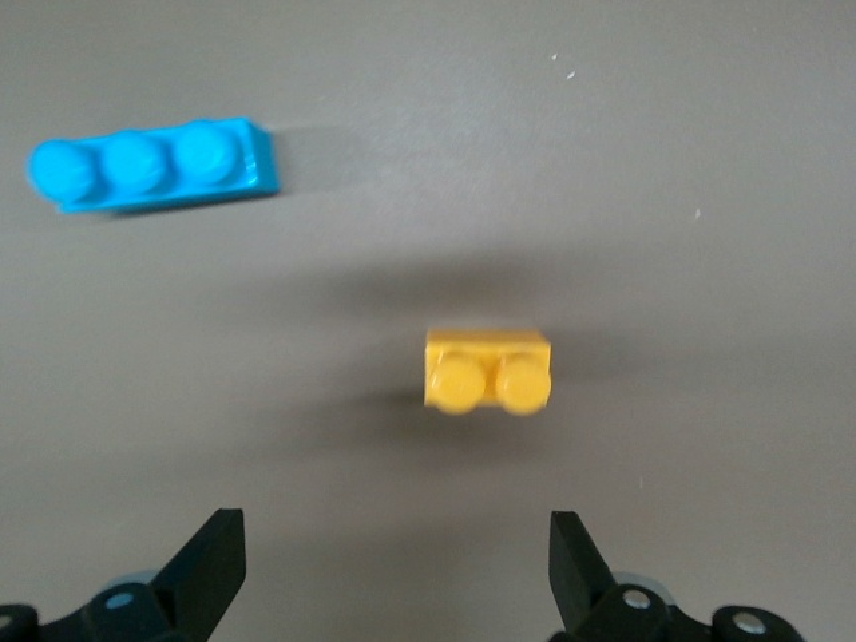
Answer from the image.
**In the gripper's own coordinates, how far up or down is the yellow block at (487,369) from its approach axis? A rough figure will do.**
Up by 0.03m

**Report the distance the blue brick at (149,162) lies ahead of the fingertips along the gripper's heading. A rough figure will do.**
Roughly 0.07m

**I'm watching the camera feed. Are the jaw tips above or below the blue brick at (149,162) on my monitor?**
Below

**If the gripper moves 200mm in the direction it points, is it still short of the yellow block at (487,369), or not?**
Nope

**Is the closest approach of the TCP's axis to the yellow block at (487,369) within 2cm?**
Nope

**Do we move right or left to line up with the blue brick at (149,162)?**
Left

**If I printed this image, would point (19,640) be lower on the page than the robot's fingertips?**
Yep

